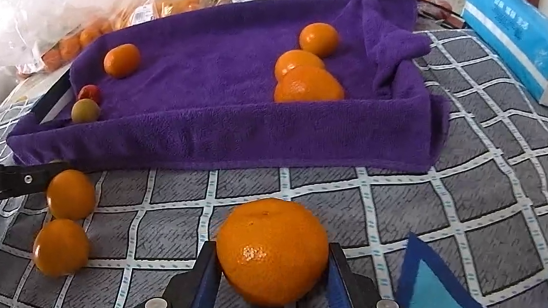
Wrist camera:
**Question:** Along the viewing direction, how far away is the grey checked cloth, in m? Number only.
**Answer:** 0.116

**Question:** Which is closer to where the photo was taken from, the large orange @ <270, 243> or the purple towel?
**Answer:** large orange

**Question:** The large orange @ <270, 243>: how wide, in m? Number only.
**Answer:** 0.043

